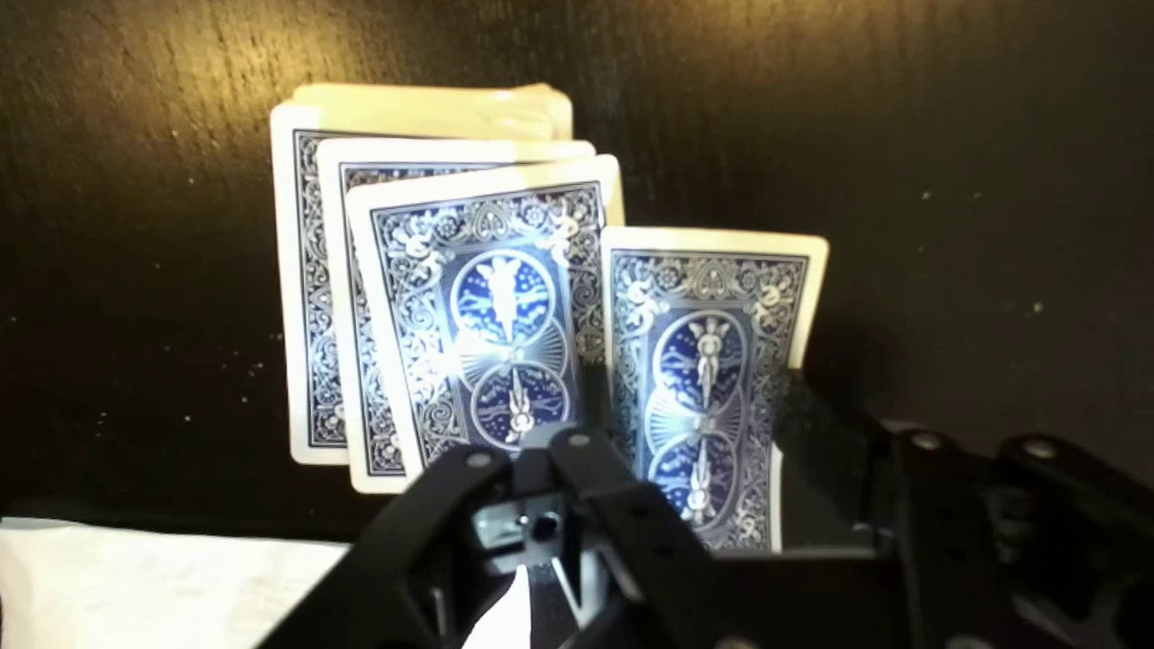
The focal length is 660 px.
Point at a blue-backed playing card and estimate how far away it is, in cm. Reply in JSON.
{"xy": [479, 240], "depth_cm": 15.9}
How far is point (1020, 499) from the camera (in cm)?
11.2
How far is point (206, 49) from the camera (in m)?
0.16
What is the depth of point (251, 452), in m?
0.19
